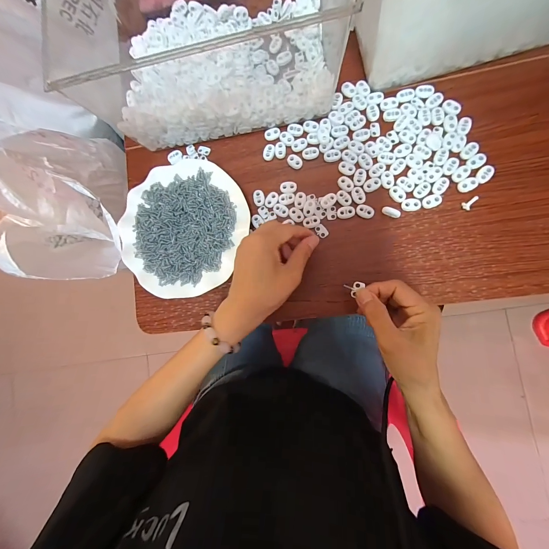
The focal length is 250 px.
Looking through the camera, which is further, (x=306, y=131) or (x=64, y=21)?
(x=64, y=21)

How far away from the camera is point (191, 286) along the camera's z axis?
34.2 cm

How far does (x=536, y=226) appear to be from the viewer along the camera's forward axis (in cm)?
29.9

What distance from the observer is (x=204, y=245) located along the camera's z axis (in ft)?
1.128

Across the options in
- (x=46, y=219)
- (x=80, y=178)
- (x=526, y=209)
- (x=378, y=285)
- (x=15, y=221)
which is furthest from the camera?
(x=15, y=221)

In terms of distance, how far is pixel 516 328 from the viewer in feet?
2.451

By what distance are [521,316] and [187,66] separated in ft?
3.352

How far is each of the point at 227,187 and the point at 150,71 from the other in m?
0.208

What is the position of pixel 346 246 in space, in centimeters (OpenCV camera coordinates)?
(9.6, -3.7, 33.3)

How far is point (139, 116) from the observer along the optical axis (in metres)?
0.329

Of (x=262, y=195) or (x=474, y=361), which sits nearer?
(x=262, y=195)

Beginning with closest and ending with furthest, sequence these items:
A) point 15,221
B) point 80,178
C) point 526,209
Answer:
point 526,209 < point 80,178 < point 15,221

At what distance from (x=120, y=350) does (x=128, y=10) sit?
187.6 centimetres

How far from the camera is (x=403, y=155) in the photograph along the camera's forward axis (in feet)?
1.063

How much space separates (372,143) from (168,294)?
1.105 feet

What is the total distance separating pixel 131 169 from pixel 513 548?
0.663 meters

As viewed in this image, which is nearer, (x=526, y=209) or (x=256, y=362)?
(x=526, y=209)

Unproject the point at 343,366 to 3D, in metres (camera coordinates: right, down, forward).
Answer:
(0.121, 0.162, 0.441)

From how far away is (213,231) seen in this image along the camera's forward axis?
34.3 centimetres

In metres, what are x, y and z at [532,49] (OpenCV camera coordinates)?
(0.318, -0.278, 0.311)

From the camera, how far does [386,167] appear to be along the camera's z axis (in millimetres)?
326

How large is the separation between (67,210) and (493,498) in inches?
32.05

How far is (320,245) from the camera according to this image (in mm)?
337
